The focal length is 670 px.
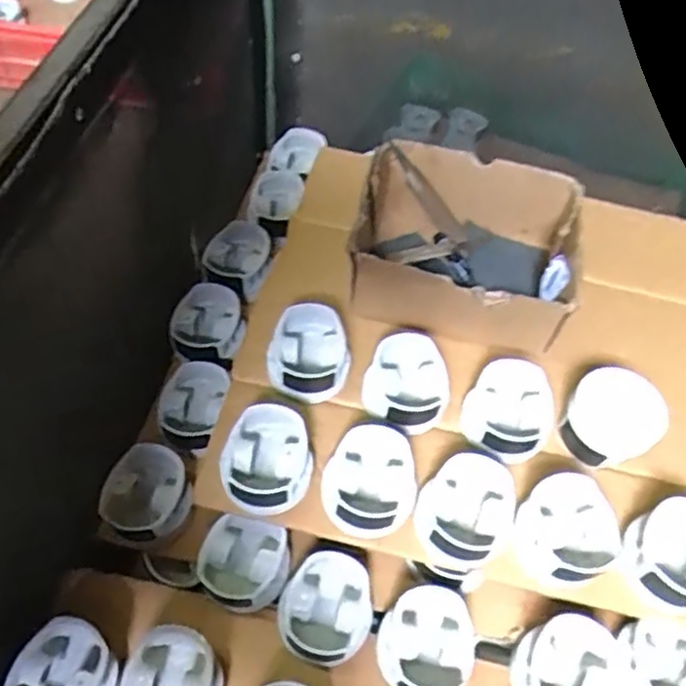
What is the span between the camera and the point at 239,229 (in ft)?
2.380

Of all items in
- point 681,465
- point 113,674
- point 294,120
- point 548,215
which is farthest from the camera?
point 294,120

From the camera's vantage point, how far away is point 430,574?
54.9 cm

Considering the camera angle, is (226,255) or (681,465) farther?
(226,255)

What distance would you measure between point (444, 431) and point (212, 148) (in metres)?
0.369

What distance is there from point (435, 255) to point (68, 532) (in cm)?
41.3

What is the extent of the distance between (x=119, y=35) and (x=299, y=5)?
34.4cm

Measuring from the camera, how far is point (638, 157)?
1267 millimetres

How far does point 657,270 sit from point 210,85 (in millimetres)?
531

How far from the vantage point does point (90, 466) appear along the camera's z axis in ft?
1.802

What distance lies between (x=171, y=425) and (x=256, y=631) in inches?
7.62

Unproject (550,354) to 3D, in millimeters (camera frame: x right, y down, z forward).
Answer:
(200, 11, 647)

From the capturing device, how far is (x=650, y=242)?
0.772 metres

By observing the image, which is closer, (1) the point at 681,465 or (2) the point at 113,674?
(2) the point at 113,674

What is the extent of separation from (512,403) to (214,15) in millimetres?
445

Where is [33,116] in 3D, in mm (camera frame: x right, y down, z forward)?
(-168, -123, 365)

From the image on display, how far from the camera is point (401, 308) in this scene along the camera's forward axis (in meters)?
0.639

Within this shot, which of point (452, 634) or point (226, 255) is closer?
point (452, 634)

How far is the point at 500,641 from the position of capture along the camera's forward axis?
0.567 metres

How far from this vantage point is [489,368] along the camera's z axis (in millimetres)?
590

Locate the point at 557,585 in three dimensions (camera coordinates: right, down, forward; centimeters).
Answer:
(17.1, 19.3, 53.4)

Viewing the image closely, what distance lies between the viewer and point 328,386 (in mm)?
592

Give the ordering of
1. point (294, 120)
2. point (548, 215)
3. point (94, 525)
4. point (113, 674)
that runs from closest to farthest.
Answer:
point (113, 674) < point (94, 525) < point (548, 215) < point (294, 120)
